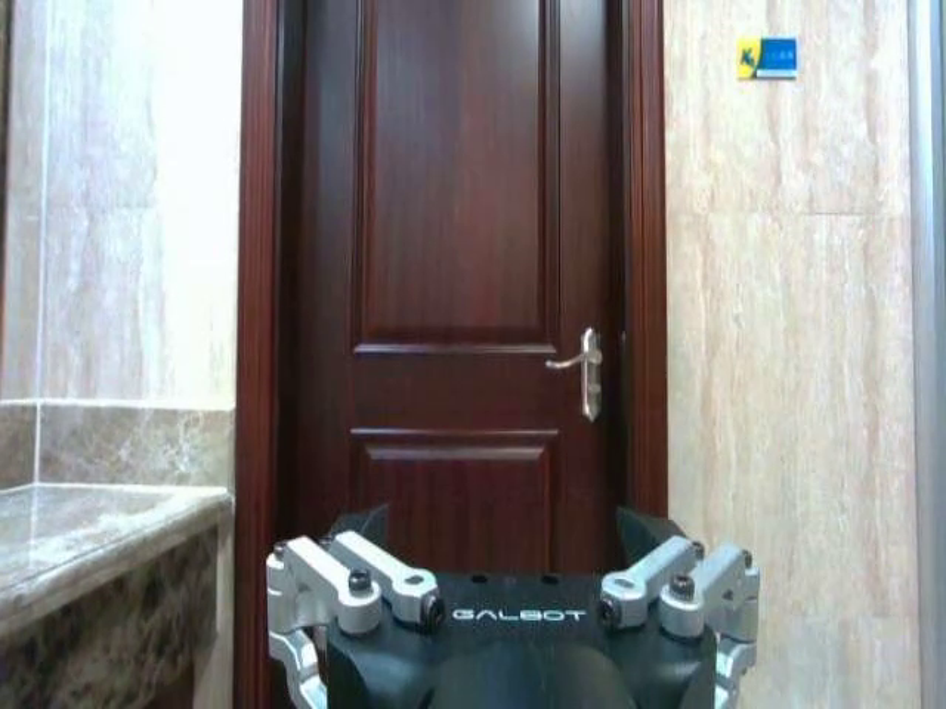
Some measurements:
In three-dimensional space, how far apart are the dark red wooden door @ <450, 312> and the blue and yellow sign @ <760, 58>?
About 73.4 cm
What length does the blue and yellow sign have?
About 11.6 cm
